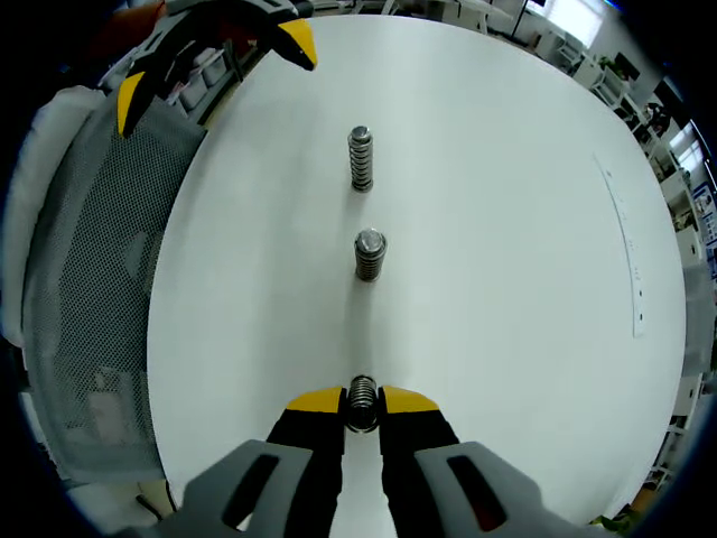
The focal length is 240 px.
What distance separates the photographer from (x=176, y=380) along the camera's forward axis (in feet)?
0.48

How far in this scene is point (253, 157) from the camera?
0.630ft

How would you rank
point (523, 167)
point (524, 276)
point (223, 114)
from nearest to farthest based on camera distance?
point (524, 276) < point (523, 167) < point (223, 114)

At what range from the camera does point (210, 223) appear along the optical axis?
0.18 meters

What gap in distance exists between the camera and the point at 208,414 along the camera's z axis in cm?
14.2

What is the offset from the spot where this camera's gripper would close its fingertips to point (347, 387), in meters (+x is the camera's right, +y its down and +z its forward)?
(-0.014, 0.013, 0.024)

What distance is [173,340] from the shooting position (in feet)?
0.51

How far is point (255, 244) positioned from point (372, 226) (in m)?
0.09

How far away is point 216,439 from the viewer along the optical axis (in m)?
0.14

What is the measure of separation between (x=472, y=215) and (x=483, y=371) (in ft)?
0.40

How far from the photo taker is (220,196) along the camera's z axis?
18.3cm

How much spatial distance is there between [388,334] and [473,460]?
0.11 m

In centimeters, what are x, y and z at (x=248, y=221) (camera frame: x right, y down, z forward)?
(-9.5, -4.7, 17.7)

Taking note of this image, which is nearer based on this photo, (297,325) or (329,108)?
(297,325)

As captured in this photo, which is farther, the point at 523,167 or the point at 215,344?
the point at 523,167

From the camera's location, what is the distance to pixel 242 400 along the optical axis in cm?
14.6

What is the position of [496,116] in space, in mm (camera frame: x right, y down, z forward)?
(167, -201, 207)

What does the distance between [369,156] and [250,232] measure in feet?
0.36

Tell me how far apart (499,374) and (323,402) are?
0.14 m

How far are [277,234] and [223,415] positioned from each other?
0.15 m

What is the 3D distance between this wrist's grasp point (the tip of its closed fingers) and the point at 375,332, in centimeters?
4.0

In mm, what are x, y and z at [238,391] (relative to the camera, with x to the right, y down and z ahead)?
(-95, 87, 147)

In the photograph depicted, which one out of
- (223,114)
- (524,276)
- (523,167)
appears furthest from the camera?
(223,114)

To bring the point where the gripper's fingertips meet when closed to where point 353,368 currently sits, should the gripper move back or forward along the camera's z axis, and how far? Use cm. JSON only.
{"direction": "forward", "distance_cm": 2.7}

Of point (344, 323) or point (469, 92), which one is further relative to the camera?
point (469, 92)

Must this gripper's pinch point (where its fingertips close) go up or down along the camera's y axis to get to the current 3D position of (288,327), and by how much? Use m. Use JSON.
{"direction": "up", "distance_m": 0.027}

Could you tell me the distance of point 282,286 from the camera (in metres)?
0.17
